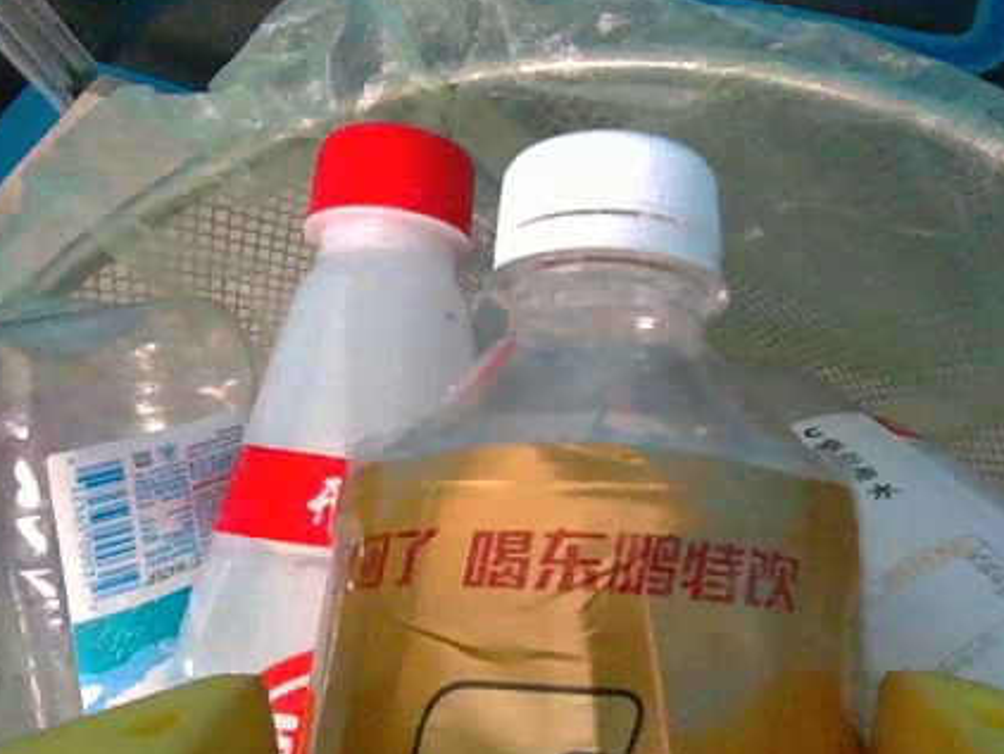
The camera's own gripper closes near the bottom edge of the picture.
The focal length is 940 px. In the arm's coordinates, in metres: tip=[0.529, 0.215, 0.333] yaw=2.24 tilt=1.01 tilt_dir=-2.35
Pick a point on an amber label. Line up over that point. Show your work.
Amber label: at (591, 629)
Spot straight below the gripper: (571, 721)
Gap right in the picture ≈ 0.004 m
Gap up in the picture ≈ 0.005 m
Picture right, in the arm's axes = (cos(yaw), sin(yaw)) = (cos(2.24), sin(2.24)) = (-0.620, 0.784)
Picture up, in the arm's axes = (-sin(yaw), cos(yaw)) = (-0.784, -0.620)
Move = gap right × picture right + gap up × picture up = 0.004 × (-0.620, 0.784) + 0.005 × (-0.784, -0.620) = (-0.006, 0.000) m
Goal = tip + move = (0.529, 0.215) + (-0.006, 0.000) = (0.523, 0.215) m
Length of the move = √((-0.006)² + 0.000²) = 0.006 m
Lined up to begin with (within 0.02 m)? 0.006 < 0.02, so yes
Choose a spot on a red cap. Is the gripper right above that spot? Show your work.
Red cap: at (393, 177)
Spot straight below the gripper: (571, 721)
Gap right in the picture ≈ -0.035 m
Gap up in the picture ≈ 0.095 m
Picture right, in the arm's axes = (cos(yaw), sin(yaw)) = (cos(2.24), sin(2.24)) = (-0.620, 0.784)
Picture up, in the arm's axes = (-sin(yaw), cos(yaw)) = (-0.784, -0.620)
Move = gap right × picture right + gap up × picture up = -0.035 × (-0.620, 0.784) + 0.095 × (-0.784, -0.620) = (-0.053, -0.086) m
Goal = tip + move = (0.529, 0.215) + (-0.053, -0.086) = (0.476, 0.129) m
Length of the move = √((-0.053)² + (-0.086)²) = 0.101 m
Lined up (within 0.02 m)? 0.101 ≥ 0.02, so no
